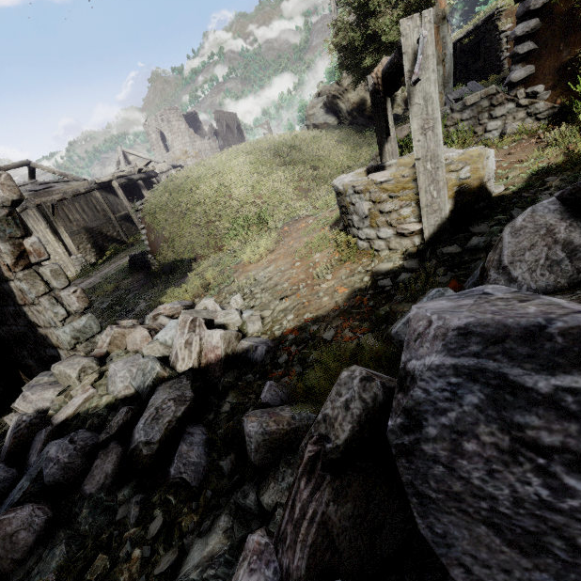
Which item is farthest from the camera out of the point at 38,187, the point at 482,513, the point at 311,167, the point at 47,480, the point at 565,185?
the point at 38,187

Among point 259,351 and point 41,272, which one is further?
point 41,272

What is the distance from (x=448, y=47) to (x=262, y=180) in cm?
1083

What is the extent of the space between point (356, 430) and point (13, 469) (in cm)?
366

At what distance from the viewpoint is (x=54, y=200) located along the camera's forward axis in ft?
59.5

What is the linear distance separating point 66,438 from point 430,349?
3.39m

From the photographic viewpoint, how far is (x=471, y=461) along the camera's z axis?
790 mm

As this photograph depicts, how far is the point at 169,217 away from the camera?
12454 mm

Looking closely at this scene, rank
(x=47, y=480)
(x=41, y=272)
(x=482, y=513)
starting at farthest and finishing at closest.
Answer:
(x=41, y=272) > (x=47, y=480) > (x=482, y=513)

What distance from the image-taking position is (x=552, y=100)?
4732mm

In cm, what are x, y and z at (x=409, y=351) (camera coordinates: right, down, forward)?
(42, 22, 107)

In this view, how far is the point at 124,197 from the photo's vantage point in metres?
23.2

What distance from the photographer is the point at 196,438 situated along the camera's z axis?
2.53m

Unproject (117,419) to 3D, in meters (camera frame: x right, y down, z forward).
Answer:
(-1.57, 1.17, 2.72)

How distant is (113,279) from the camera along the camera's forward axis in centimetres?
1578

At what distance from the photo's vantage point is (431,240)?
3.47 m

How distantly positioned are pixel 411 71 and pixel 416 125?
0.46 meters

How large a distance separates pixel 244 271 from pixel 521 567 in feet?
19.5

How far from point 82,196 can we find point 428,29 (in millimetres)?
26628

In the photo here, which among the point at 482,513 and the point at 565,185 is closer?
the point at 482,513

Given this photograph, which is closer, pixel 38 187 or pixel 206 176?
pixel 206 176

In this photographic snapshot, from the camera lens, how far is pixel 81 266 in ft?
60.7

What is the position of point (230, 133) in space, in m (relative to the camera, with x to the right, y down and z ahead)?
(-9.22, -24.20, 46.88)
